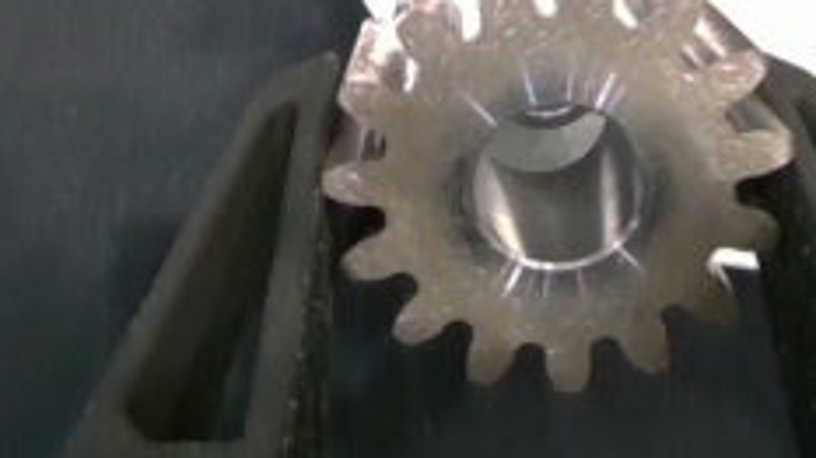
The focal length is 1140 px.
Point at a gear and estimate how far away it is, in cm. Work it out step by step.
Position in the image: (548, 145)
Edge pixels: (347, 117), (735, 195)
Size in pixels = sqrt((735 - 347)**2 + (195 - 117)**2) = 396 px
Actual size ~ 3.5 cm
Distance = focal length * actual size / size in pixels = 1140 * 3.5 / 396 = 10.1 cm
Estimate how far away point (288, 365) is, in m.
0.08
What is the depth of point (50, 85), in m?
0.16
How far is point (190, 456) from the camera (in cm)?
7.4
